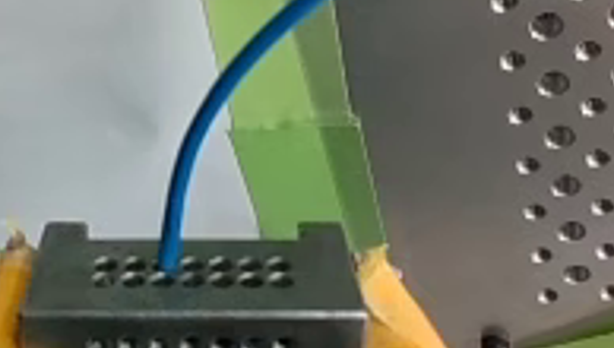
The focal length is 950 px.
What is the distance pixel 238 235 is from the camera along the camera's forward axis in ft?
1.172

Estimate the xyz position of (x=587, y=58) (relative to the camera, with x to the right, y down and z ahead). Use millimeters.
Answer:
(79, -33, 287)

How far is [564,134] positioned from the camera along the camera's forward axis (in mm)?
306

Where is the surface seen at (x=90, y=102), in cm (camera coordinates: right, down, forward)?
(-7.4, -2.5, 32.1)

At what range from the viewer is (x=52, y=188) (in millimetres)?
352

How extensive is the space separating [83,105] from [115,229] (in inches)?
2.30

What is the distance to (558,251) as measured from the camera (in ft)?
1.102

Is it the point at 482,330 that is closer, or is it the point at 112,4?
the point at 112,4

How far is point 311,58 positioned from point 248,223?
7.7 cm

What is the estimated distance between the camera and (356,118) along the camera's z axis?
0.309 meters

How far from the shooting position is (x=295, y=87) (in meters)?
0.303

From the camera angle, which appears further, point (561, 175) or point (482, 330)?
point (482, 330)

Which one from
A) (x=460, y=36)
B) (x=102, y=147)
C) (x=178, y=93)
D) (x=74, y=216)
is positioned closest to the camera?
(x=460, y=36)

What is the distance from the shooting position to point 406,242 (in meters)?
0.342

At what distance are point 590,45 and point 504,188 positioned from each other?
5.6cm

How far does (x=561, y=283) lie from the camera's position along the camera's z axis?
1.134ft

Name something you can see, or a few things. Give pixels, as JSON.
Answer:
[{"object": "blue cable", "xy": [299, 4]}]

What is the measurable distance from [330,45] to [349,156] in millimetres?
44
